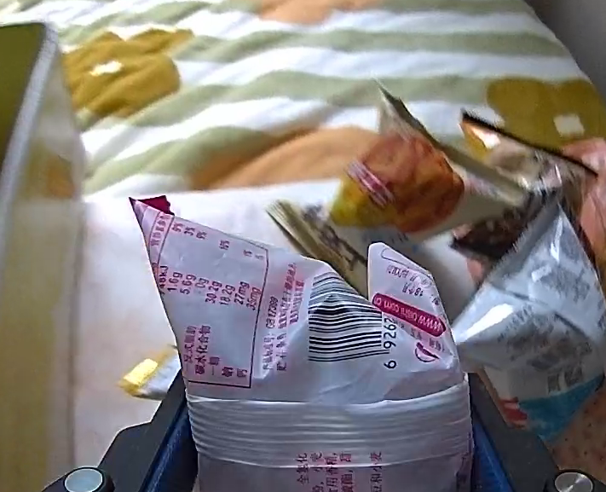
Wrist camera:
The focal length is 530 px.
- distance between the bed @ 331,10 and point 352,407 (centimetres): 92.7
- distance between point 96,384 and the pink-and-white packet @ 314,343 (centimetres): 23.8
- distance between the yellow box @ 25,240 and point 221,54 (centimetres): 63.4
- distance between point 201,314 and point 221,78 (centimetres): 70.9
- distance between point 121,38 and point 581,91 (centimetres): 80.1
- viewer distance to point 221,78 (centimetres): 75.1
